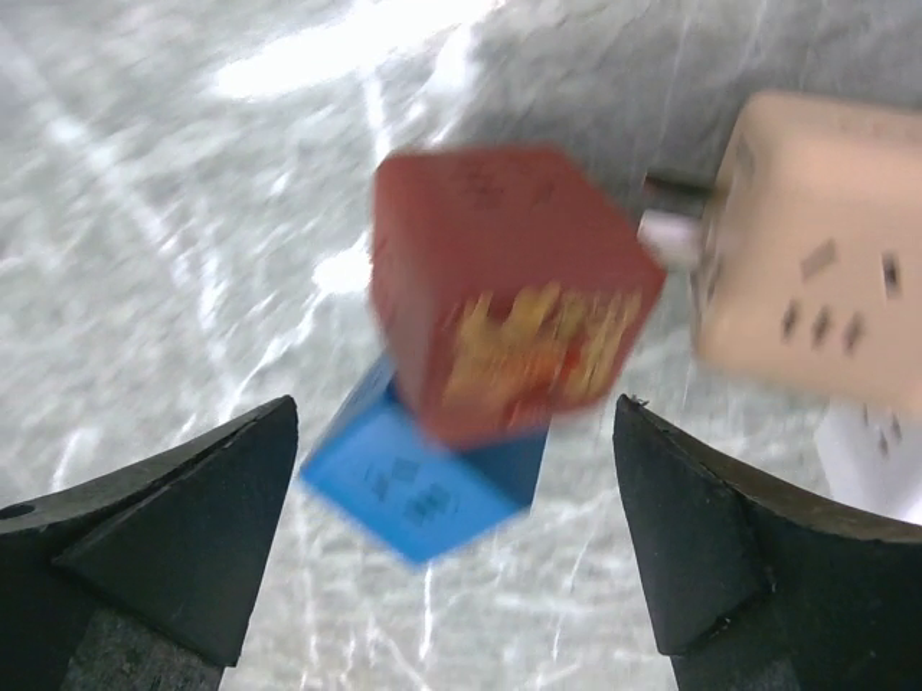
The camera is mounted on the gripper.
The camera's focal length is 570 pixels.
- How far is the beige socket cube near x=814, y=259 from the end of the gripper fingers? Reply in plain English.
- The beige socket cube near x=814, y=259 is located 89 millimetres from the end effector's fingertips.
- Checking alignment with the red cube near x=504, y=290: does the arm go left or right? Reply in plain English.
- To center on the red cube near x=504, y=290, the arm must translate right.
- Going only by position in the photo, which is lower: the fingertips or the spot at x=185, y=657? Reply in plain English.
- In the photo, the spot at x=185, y=657 appears lower than the fingertips.
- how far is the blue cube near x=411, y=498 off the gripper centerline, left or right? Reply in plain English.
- Taken left-right from the claw, the blue cube near x=411, y=498 is located 14 millimetres left.
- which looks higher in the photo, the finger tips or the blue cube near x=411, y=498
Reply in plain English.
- The finger tips are higher in the photo.
